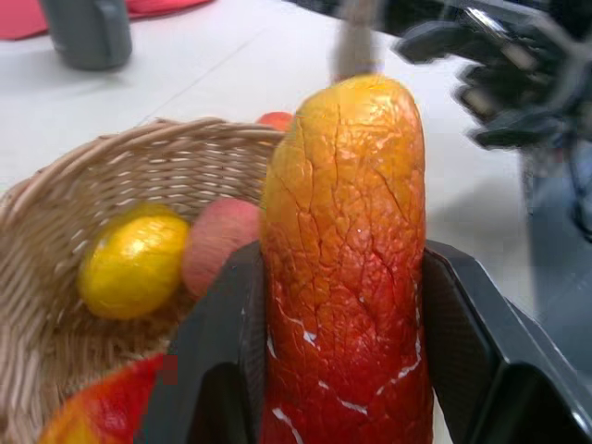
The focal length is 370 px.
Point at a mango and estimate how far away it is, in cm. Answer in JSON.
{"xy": [346, 249], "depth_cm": 7.5}
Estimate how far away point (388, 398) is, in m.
0.073
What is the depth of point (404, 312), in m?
0.077
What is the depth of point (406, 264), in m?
0.078
